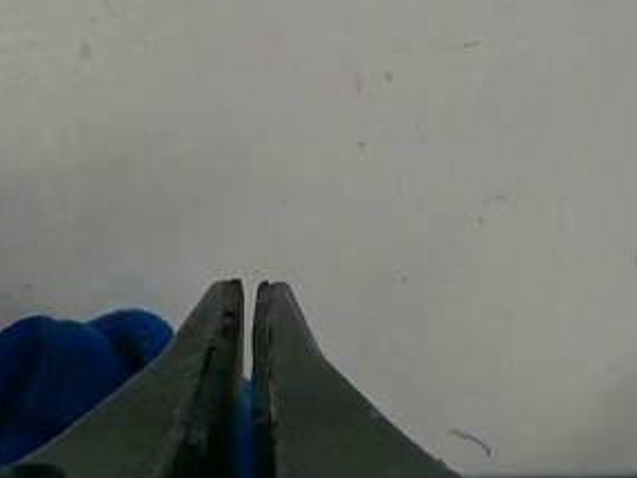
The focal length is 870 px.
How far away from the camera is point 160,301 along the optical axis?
0.768 feet

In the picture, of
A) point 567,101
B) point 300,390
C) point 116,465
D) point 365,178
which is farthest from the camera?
point 567,101

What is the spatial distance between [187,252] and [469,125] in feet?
0.43

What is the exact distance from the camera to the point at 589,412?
0.37 meters

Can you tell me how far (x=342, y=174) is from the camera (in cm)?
27.8

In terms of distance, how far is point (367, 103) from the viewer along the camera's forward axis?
0.28 m

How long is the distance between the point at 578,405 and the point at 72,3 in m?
0.26

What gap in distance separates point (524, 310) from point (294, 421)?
26.5 cm

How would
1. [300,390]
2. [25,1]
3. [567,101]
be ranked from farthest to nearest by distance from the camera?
[567,101]
[25,1]
[300,390]

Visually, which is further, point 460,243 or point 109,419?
point 460,243

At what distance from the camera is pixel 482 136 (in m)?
0.33

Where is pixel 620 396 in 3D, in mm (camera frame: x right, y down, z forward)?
(130, 67, 384)

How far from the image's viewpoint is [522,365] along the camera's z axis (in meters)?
0.34

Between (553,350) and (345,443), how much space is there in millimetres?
286

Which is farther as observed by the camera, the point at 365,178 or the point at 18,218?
the point at 365,178

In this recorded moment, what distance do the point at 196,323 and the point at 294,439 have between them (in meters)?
0.04

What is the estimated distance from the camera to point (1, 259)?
20.5 cm

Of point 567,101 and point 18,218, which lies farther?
point 567,101

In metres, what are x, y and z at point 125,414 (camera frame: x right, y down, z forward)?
(-0.020, 0.018, 0.090)

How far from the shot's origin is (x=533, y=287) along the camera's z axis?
34.5 cm

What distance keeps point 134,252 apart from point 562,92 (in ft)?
0.69

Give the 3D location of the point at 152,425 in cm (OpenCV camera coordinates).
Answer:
(-1.7, 1.8, 8.7)

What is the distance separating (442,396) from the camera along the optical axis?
30.9 cm
